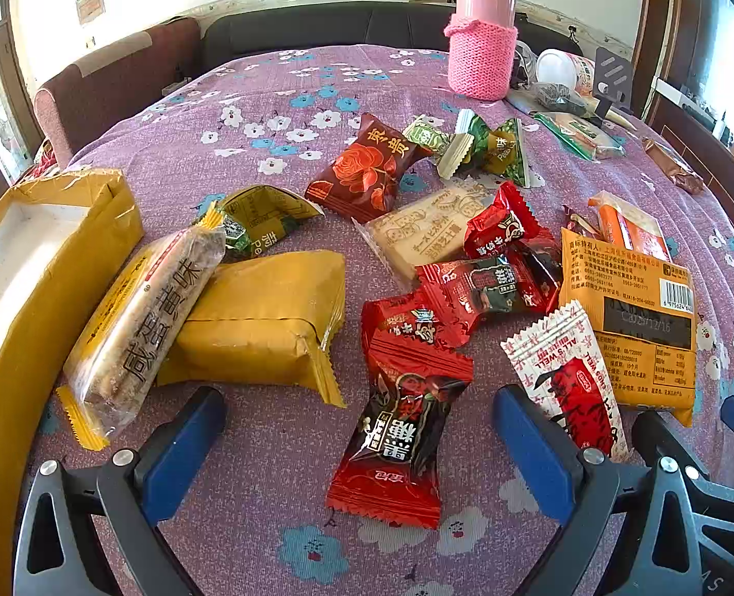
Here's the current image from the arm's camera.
How far away from the viewer does the yellow packet seen at [266, 313] sit? Answer: 3.9 in
Tell me the distance between the yellow packet seen at [266, 313] and the long bar seen at [142, 319]. Answer: 1.7 in
Range to the red candy packet seen at [400, 422]? Answer: 3.8 in
